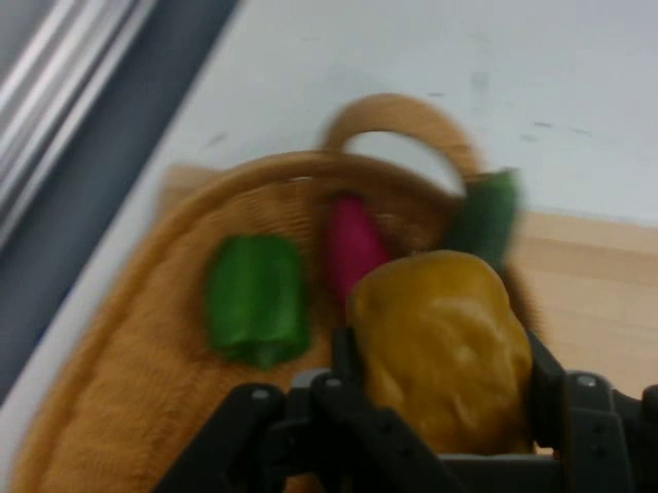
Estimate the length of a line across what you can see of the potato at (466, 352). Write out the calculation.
Actual size ≈ 4.4 cm
Edge pixels: (359, 352), (531, 352)
Apparent size = 531 − 359 = 172 px
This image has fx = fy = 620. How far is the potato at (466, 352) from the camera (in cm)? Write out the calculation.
Depth = focal length × actual size ÷ apparent size = 620 × 4.4 ÷ 172 = 15.9 cm
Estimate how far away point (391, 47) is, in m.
0.51
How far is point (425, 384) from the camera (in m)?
0.15
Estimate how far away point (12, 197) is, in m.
0.56
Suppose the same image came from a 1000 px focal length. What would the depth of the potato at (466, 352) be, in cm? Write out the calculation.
Depth = focal length × actual size ÷ apparent size = 1000 × 4.4 ÷ 172 = 25.6 cm
